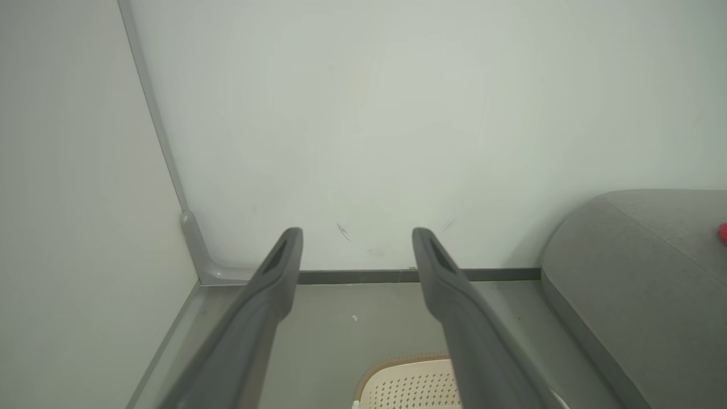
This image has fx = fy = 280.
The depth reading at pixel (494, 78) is 50.5 cm.
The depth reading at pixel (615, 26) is 46.0 cm.
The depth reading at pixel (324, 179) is 60.0 cm.
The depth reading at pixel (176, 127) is 52.1 cm.
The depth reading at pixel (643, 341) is 43.4 cm.
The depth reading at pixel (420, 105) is 52.8 cm.
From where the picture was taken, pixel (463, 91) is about 51.7 cm away.
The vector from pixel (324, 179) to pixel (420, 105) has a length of 24.6 cm.
